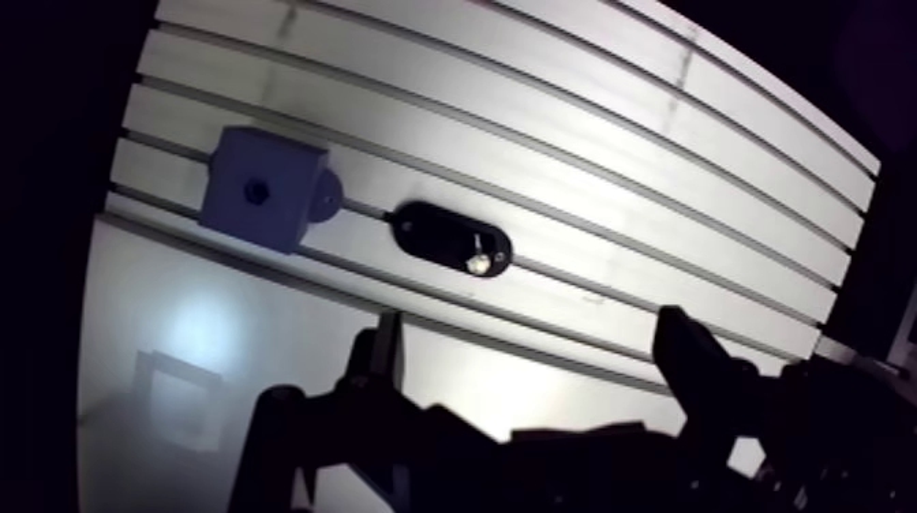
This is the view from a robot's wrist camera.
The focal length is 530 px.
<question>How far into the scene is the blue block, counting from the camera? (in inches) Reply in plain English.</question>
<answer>Along the camera's viewing axis, the blue block is 13.9in out.</answer>
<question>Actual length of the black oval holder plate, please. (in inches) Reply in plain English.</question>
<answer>The estimate for the length of the black oval holder plate is 4.2in.</answer>
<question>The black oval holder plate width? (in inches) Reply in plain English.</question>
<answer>For the black oval holder plate, the width is 1.7in.</answer>
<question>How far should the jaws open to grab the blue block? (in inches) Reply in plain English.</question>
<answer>The width across the blue block works out to 3.0in.</answer>
